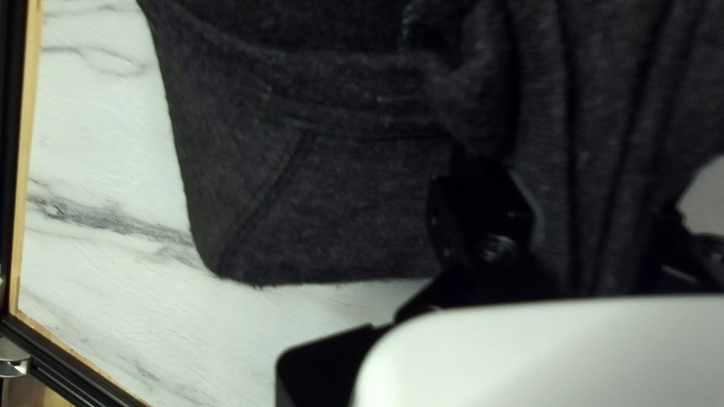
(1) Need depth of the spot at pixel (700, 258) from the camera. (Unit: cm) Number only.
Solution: 12.1
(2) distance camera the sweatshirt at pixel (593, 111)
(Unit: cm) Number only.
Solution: 10.7
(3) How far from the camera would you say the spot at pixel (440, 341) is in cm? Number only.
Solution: 7.9
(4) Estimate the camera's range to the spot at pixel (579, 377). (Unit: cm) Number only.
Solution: 7.6
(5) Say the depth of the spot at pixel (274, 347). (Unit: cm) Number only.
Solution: 36.8
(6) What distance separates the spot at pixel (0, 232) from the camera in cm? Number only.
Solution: 43.4
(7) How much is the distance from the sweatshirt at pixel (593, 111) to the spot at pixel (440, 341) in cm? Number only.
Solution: 5.1
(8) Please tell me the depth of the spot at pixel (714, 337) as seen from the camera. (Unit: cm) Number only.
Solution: 8.2
